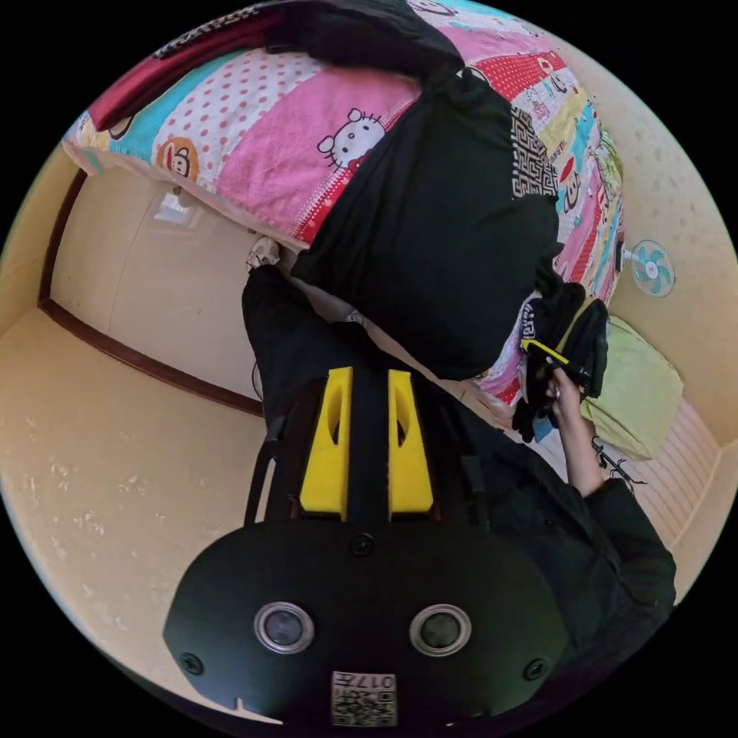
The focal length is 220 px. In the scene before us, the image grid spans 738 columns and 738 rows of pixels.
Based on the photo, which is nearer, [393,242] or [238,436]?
[393,242]

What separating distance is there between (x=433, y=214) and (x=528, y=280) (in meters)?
0.318

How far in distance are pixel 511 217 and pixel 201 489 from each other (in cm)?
109.1

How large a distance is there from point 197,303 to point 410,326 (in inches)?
34.98

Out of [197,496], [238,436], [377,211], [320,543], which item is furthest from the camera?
[238,436]

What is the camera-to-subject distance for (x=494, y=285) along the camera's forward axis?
354mm

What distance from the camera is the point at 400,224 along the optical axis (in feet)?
0.779

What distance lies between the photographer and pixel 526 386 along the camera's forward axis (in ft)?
2.051

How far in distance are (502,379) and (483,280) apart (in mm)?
344

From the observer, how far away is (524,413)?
752mm

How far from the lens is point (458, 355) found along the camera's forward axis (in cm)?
44.7

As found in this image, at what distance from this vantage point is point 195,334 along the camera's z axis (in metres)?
0.760

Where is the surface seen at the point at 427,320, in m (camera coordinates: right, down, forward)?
(0.096, -0.098, 0.367)

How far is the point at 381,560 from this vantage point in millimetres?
43

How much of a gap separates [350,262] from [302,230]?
0.079 m

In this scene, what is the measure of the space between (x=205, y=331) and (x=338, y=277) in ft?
2.735

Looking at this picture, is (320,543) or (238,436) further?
(238,436)

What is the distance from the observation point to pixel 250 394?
102.7cm

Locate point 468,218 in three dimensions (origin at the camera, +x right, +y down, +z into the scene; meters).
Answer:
(0.149, -0.246, 0.265)

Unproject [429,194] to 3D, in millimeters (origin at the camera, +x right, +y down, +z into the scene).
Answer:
(75, -242, 221)

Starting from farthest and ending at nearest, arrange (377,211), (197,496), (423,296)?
(197,496), (423,296), (377,211)

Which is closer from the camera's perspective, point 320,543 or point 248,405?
point 320,543

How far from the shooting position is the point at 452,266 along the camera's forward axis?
0.989 ft
